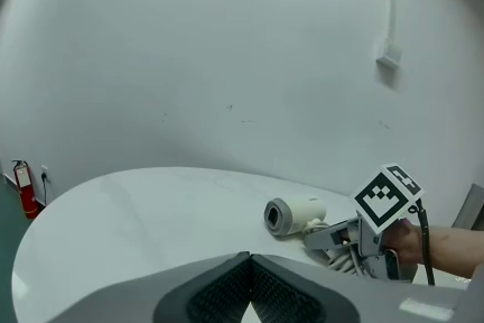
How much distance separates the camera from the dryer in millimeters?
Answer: 301 mm.
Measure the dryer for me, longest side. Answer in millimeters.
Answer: 130 mm.
